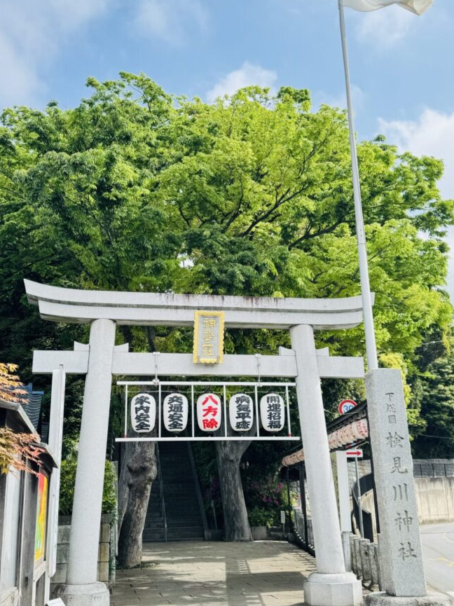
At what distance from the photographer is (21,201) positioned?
54.8 feet

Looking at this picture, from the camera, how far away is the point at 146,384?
11.0 m

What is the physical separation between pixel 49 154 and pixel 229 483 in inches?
541

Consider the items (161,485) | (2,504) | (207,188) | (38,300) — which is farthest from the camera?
(161,485)

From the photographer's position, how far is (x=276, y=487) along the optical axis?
2376 centimetres

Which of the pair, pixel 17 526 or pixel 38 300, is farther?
pixel 38 300

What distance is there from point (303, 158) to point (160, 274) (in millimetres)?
5005

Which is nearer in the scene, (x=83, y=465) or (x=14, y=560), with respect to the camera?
(x=14, y=560)

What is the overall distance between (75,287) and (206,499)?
11845mm

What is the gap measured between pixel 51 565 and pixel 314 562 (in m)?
9.80

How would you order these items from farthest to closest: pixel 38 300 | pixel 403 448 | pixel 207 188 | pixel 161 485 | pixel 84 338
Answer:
pixel 161 485 → pixel 84 338 → pixel 207 188 → pixel 38 300 → pixel 403 448

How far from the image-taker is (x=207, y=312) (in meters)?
11.7

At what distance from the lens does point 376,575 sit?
11.6m

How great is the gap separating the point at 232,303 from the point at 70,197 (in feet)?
16.1

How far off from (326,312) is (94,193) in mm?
6151

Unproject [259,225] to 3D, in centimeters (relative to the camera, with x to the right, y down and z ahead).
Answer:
(95, -225, 1681)

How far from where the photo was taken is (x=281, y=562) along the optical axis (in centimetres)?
1626

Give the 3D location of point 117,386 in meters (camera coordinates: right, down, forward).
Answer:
(-3.43, 2.61, 17.97)

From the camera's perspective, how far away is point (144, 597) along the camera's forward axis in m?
11.7

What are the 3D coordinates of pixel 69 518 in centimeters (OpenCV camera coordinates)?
(-308, 420, 1119)

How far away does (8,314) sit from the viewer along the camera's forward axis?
2114cm

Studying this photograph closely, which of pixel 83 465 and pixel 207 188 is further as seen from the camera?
pixel 207 188

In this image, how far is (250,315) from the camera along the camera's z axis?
472 inches
